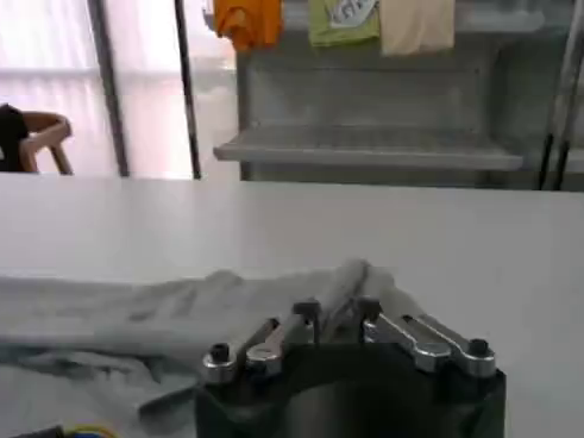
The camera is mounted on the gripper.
Question: Say how far the spot at pixel (45, 72) is from the shirt at pixel (108, 316).
[A] 791 cm [B] 206 cm [C] 403 cm
Answer: B

Question: Check if the spot at pixel (45, 72) is closer to camera than the shirt at pixel (108, 316).
[A] Yes [B] No
Answer: B

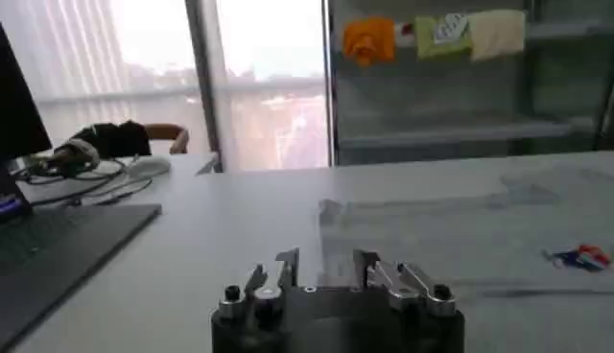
Question: Say how far the shirt at pixel (460, 231) is from the spot at pixel (600, 227).
[A] 12 cm [B] 9 cm [C] 18 cm [D] 26 cm
Answer: C

Question: Check if the spot at pixel (428, 113) is closer to camera than the spot at pixel (600, 227).
[A] Yes [B] No
Answer: B

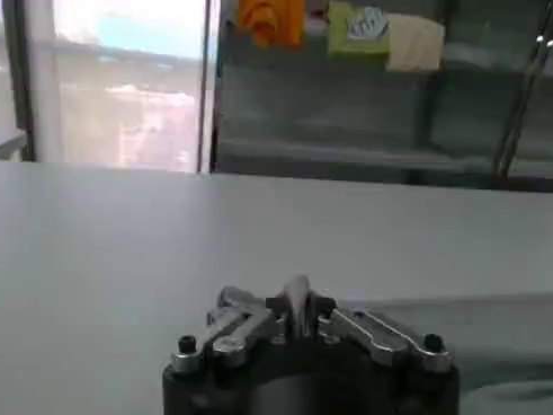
Question: Say how far the spot at pixel (9, 89) is from the grey fabric at pixel (523, 337).
[A] 180 cm [B] 360 cm [C] 128 cm [D] 255 cm
Answer: A

Question: Check if the spot at pixel (122, 373) is closer to camera than the grey fabric at pixel (523, 337).
[A] Yes [B] No
Answer: A

